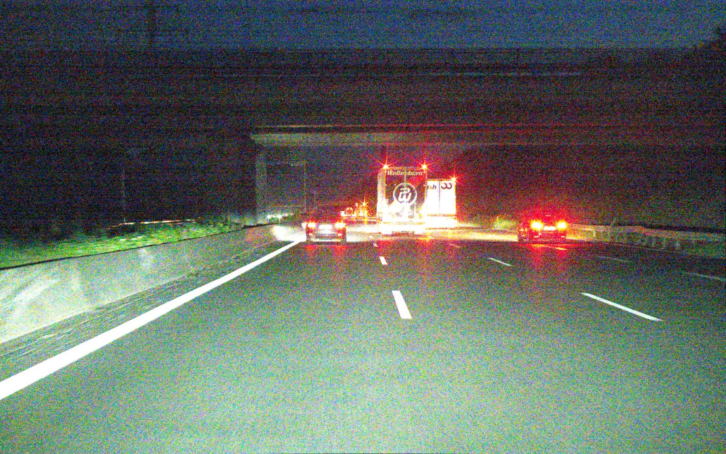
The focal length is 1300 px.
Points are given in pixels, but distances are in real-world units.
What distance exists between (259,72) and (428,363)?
35.8 meters

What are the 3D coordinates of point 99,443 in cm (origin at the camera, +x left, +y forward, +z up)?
(175, 866, -146)

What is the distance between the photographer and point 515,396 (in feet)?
35.6

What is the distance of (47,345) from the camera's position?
14.9 metres

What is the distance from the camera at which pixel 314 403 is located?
10.4 metres

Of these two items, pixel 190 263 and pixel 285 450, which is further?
pixel 190 263

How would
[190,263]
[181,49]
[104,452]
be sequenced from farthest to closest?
[181,49], [190,263], [104,452]

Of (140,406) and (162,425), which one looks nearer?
(162,425)

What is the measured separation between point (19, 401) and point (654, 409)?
5113 mm

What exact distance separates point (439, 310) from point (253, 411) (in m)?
10.2

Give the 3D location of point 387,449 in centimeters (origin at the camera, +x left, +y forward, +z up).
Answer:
(-18, 849, -148)

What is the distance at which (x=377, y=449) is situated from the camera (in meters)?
8.53

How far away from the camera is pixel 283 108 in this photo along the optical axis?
50.6 meters

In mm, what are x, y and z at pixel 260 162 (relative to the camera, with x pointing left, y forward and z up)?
(4491, 58009, 2676)

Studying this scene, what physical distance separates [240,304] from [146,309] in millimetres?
1802

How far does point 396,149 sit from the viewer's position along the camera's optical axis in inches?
2864

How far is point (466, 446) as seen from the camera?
8.61 m

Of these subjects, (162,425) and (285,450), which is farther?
(162,425)

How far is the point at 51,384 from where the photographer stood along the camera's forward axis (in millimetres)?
11738

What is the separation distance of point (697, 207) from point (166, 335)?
57.7m

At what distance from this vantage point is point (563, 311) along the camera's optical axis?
64.9 feet

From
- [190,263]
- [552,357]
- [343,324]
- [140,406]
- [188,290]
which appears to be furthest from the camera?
[190,263]

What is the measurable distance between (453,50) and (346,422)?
130ft
